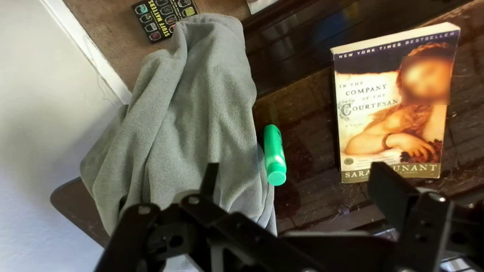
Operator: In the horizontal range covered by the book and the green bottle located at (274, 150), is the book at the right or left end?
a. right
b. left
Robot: a
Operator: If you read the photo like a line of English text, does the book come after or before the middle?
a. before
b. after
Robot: b
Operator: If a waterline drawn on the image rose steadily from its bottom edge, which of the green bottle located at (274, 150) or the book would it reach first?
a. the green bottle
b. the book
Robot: a
